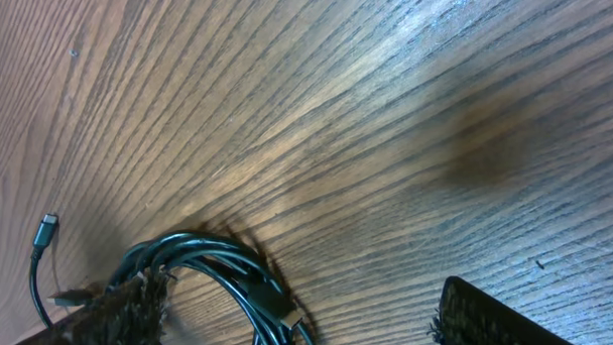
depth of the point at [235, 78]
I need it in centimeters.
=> 15.5 cm
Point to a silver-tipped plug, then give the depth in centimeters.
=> [292, 314], 17.1 cm
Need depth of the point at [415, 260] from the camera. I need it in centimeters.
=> 14.1 cm
